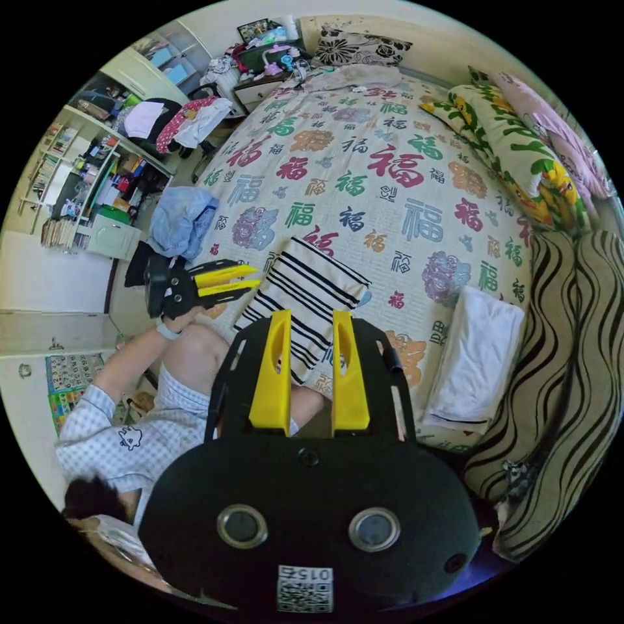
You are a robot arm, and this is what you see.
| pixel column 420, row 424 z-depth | 404 mm |
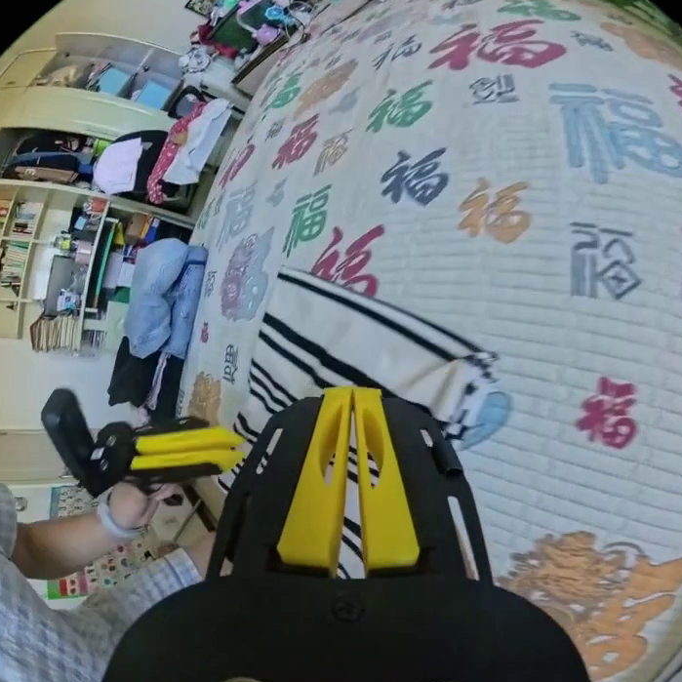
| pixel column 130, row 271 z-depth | 1734 mm |
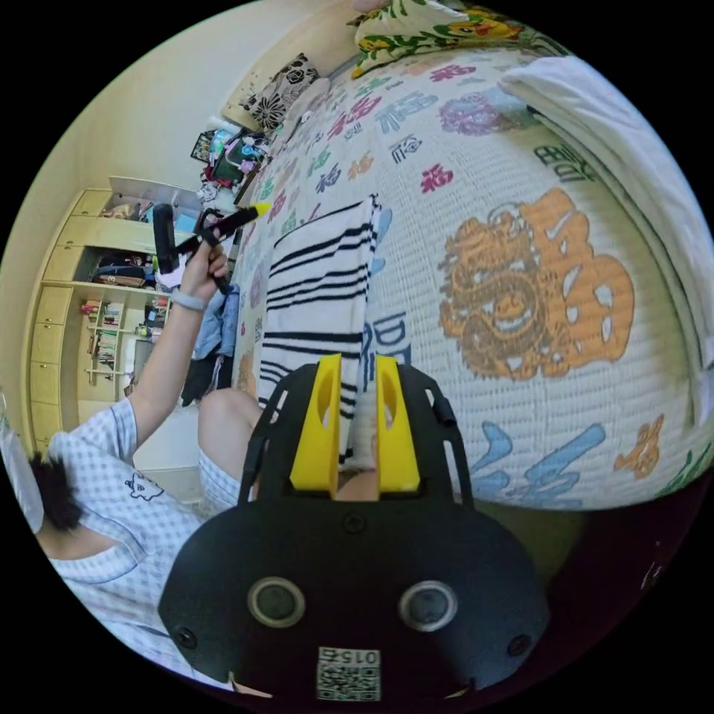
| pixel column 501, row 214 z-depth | 127 mm |
